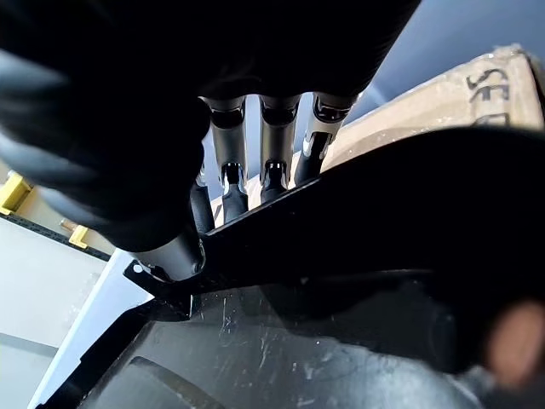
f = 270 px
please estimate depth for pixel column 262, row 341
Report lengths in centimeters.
It's 13.9 centimeters away.

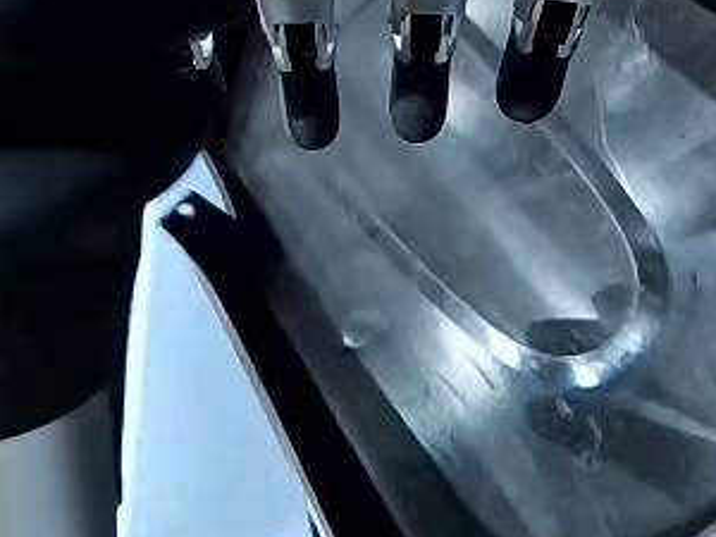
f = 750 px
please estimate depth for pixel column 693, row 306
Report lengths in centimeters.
It's 17.3 centimeters away.

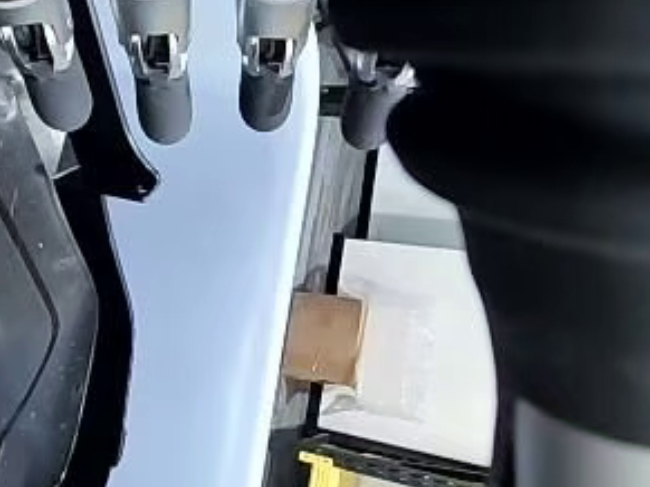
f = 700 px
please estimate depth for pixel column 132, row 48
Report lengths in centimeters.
It's 15.4 centimeters away.

